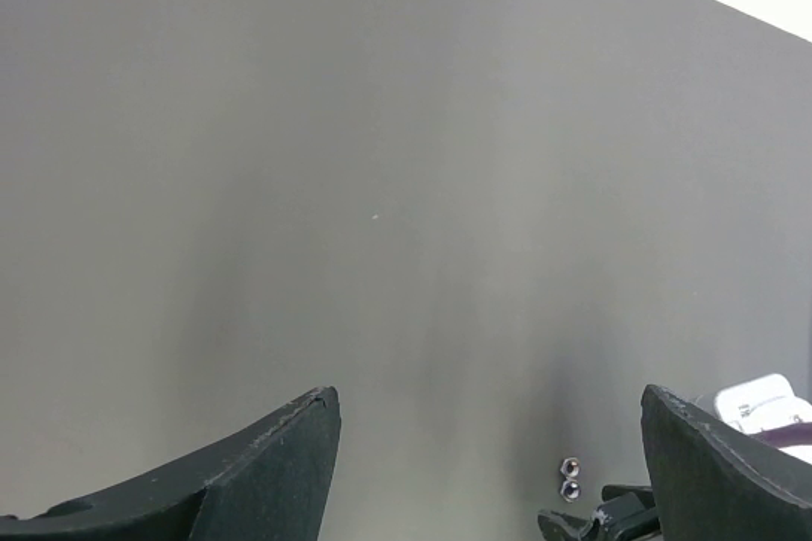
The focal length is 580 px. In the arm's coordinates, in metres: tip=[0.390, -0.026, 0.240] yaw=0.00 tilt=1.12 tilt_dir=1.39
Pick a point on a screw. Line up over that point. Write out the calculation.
Screw: at (571, 489)
Where the gripper would land: (368, 433)
Gap right in the image ~ 0.135 m
Gap up in the image ~ -0.035 m
Image right, in the arm's axes = (cos(yaw), sin(yaw)) = (cos(0.00), sin(0.00)) = (1.000, 0.000)
Image up, in the arm's axes = (-sin(yaw), cos(yaw)) = (0.000, 1.000)
Move = gap right * image right + gap up * image up = 0.135 * (1.000, 0.000) + (-0.035) * (0.000, 1.000) = (0.135, -0.035) m
Target = tip + move = (0.390, -0.026) + (0.135, -0.035) = (0.525, -0.061) m
Distance to move = sqrt(0.135**2 + (-0.035)**2) = 0.139 m
Lined up before the move (within 0.02 m)? 0.139 >= 0.02, so no
